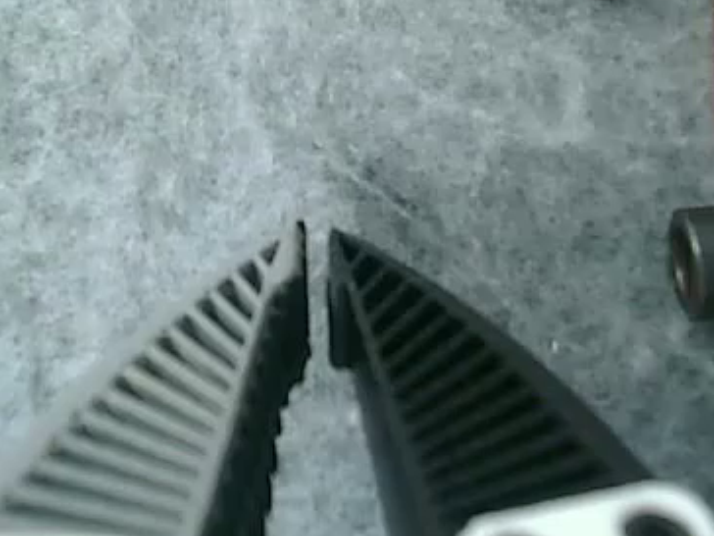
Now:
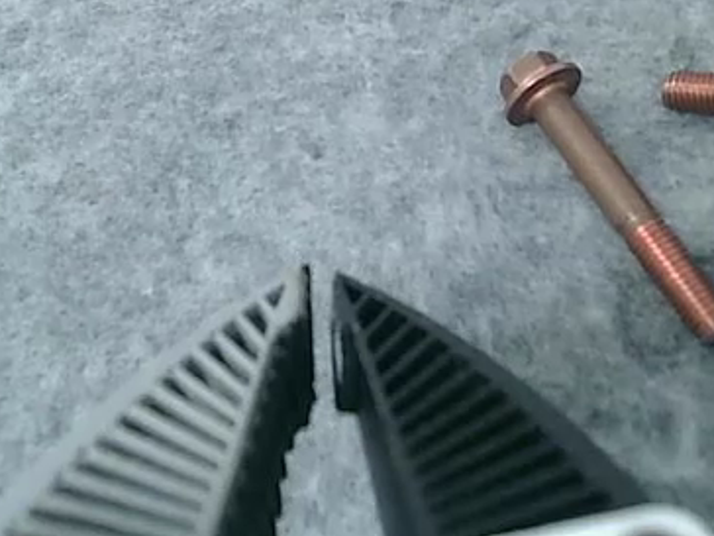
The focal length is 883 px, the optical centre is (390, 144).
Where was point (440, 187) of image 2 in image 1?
out of view
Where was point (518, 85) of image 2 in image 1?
out of view
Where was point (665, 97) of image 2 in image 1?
out of view
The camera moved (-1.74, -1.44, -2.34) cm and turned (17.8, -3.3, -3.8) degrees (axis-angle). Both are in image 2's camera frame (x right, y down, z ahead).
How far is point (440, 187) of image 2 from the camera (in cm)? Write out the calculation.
Same point in image 1: out of view, so can't triangulate
Estimated depth ≈ 19.4 cm
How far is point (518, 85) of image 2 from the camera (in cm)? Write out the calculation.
Same point in image 1: out of view, so can't triangulate
Estimated depth ≈ 19.0 cm
